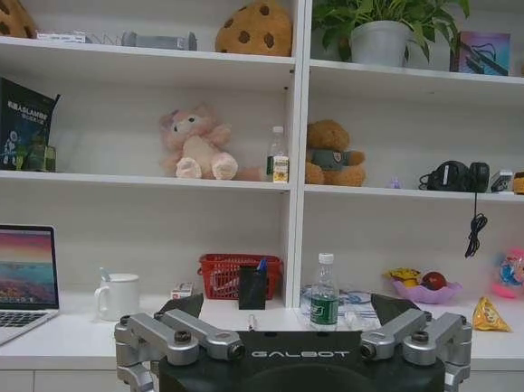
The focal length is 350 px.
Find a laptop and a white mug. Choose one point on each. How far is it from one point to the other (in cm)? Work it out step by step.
Laptop: pixel (17, 280), depth ≈ 80.9 cm
White mug: pixel (121, 295), depth ≈ 80.4 cm
Offset across the image ≈ 24.7 cm
Depth offset = 80.9 - 80.4 = 0.5 cm
Total distance = √(offset across the image² + depth offset²) = √(24.7² + 0.5²) = 24.7 cm
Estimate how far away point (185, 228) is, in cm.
118.6
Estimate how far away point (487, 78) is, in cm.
101.0
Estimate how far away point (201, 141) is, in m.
1.078
